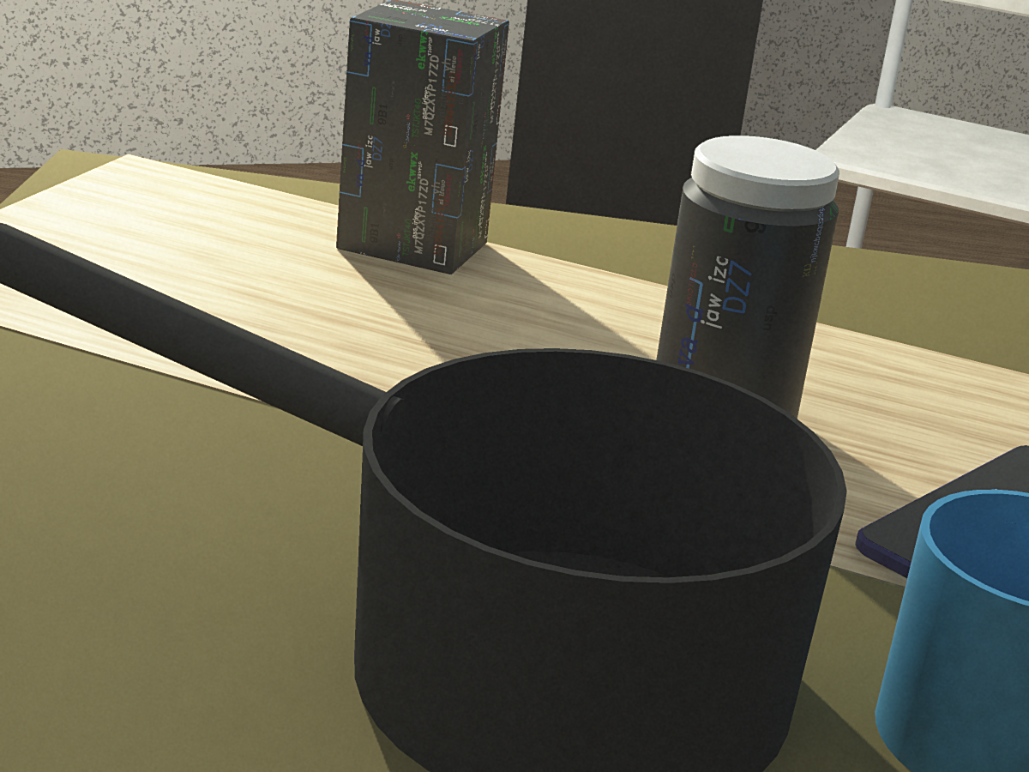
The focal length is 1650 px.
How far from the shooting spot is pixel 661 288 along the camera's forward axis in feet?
3.21

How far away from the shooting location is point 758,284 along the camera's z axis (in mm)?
757

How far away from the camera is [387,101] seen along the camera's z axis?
36.81 inches

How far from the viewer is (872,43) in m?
4.11

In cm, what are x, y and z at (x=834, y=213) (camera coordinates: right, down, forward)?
(14.8, -8.0, 76.5)

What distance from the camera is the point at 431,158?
939 mm

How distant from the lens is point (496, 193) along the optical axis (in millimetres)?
3678

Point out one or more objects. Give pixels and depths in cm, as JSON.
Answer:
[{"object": "mug", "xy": [963, 640], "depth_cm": 55.9}, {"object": "pot", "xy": [552, 494], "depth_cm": 68.0}]

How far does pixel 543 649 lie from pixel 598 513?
0.553 feet

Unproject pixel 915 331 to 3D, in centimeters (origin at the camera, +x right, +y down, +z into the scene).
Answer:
(23.4, -3.2, 96.3)

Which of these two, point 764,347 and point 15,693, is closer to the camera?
point 15,693

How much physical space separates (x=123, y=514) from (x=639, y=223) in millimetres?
488

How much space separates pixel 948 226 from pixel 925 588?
11.046 ft

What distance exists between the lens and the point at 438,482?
65.2cm

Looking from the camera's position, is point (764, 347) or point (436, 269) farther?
point (436, 269)

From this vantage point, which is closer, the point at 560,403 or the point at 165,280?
the point at 560,403

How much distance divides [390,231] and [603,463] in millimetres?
334

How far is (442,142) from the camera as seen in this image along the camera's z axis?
3.063ft
